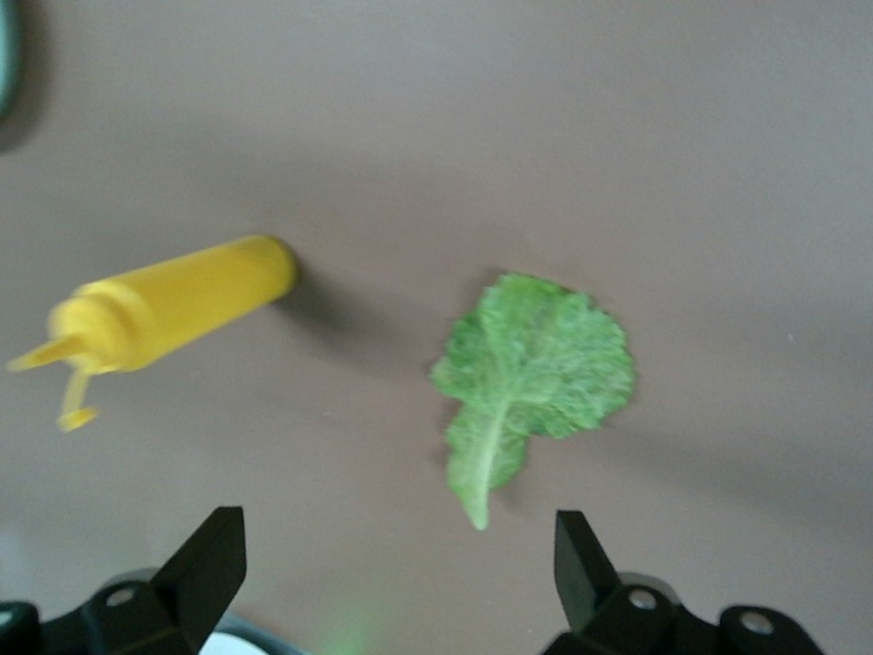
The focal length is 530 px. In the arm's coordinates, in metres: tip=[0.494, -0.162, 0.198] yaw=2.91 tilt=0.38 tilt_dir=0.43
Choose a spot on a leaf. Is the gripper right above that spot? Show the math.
Leaf: at (538, 362)
Spot straight below the gripper: (503, 335)
Error right in the image ≈ 0.021 m
Error up in the image ≈ -0.016 m
Image right, in the arm's axes = (cos(yaw), sin(yaw)) = (cos(2.91), sin(2.91)) = (-0.973, 0.230)
Image up, in the arm's axes = (-sin(yaw), cos(yaw)) = (-0.230, -0.973)
Move = error right × image right + error up × image up = 0.021 × (-0.973, 0.230) + (-0.016) × (-0.230, -0.973) = (-0.017, 0.020) m
New position = tip + move = (0.494, -0.162) + (-0.017, 0.020) = (0.477, -0.142) m
Distance to move = √((-0.017)² + 0.020²) = 0.026 m
Lined up (within 0.02 m)? 0.026 ≥ 0.02, so no
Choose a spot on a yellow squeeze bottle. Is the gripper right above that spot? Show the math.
Yellow squeeze bottle: at (123, 321)
Spot straight below the gripper: (503, 335)
Error right in the image ≈ -0.160 m
Error up in the image ≈ 0.033 m
Image right, in the arm's axes = (cos(yaw), sin(yaw)) = (cos(2.91), sin(2.91)) = (-0.973, 0.230)
Image up, in the arm's axes = (-sin(yaw), cos(yaw)) = (-0.230, -0.973)
Move = error right × image right + error up × image up = -0.160 × (-0.973, 0.230) + 0.033 × (-0.230, -0.973) = (0.148, -0.069) m
New position = tip + move = (0.494, -0.162) + (0.148, -0.069) = (0.642, -0.231) m
Distance to move = √(0.148² + (-0.069)²) = 0.163 m
Lined up (within 0.02 m)? 0.163 ≥ 0.02, so no
